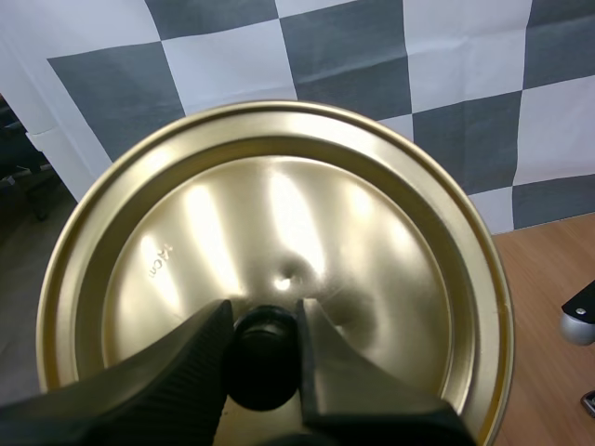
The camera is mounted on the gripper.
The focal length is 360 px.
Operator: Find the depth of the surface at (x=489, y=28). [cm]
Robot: 46.4 centimeters or so.
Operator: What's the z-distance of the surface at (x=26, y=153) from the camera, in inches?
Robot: Roughly 89.3 inches.
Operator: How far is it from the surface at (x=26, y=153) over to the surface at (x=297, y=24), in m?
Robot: 2.528 meters
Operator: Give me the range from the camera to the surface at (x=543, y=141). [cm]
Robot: The surface at (x=543, y=141) sits about 54.0 centimeters away.
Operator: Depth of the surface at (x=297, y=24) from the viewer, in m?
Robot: 0.456 meters.
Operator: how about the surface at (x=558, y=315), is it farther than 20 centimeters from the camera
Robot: yes
